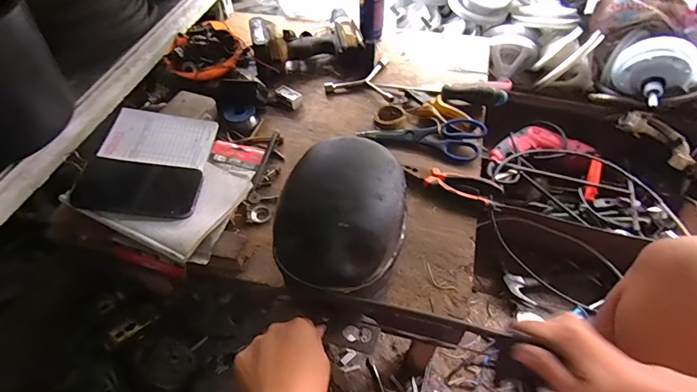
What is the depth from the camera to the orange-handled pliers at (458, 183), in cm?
62.4
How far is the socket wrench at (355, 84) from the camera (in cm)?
79.1
